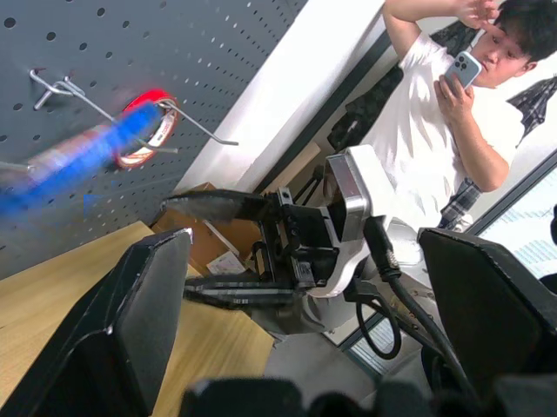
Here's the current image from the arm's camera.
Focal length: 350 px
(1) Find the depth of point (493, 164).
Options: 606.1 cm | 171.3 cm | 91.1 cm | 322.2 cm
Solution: 91.1 cm
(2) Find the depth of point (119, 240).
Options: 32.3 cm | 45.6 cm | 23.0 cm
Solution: 45.6 cm
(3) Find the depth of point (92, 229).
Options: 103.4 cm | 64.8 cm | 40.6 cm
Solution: 40.6 cm
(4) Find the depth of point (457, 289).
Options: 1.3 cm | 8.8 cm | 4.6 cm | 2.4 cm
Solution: 8.8 cm
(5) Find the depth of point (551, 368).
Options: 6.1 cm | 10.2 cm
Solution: 6.1 cm
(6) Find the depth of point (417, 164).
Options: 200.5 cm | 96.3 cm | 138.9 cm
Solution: 96.3 cm
